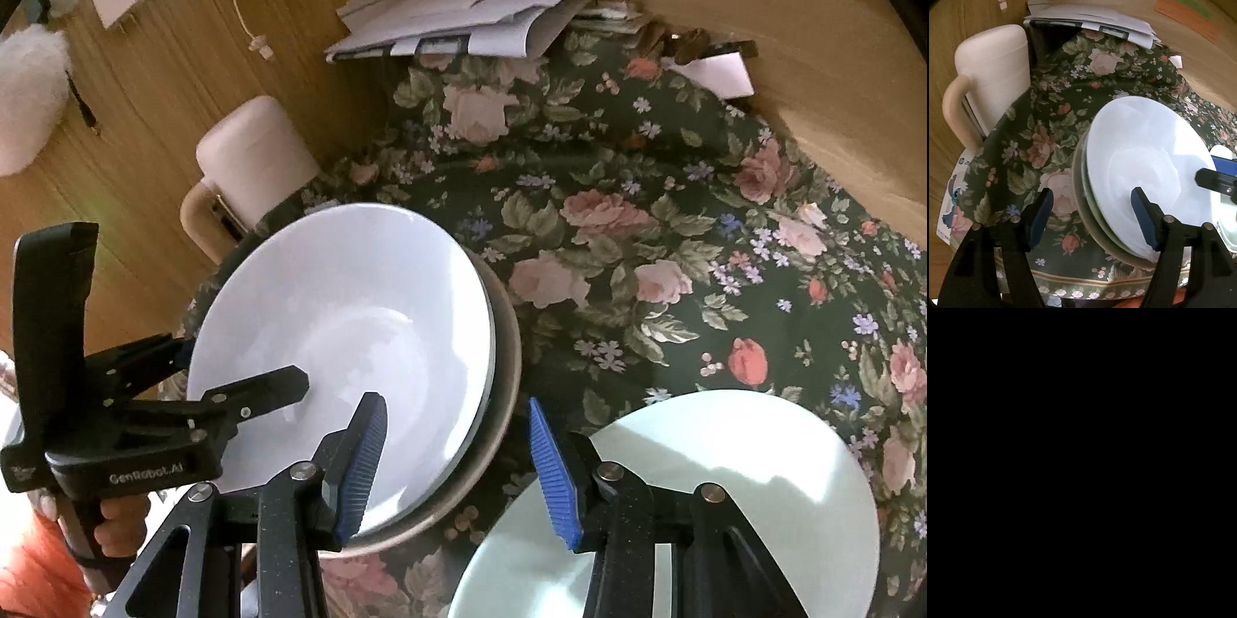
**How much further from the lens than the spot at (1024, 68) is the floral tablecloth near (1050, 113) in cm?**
Estimated 9.0 cm.

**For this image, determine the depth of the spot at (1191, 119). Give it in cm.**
Estimated at 25.9 cm.

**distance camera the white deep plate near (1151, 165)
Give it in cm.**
It's roughly 13.8 cm from the lens.

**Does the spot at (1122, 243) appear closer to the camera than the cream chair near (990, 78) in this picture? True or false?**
true

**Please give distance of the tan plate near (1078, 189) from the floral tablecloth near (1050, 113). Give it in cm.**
Roughly 15.4 cm in a straight line.

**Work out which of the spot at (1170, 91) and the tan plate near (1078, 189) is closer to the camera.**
The tan plate near (1078, 189), I think.

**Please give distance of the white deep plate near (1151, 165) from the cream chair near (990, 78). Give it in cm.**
About 17.9 cm, straight-line.

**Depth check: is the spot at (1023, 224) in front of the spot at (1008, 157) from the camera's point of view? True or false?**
true

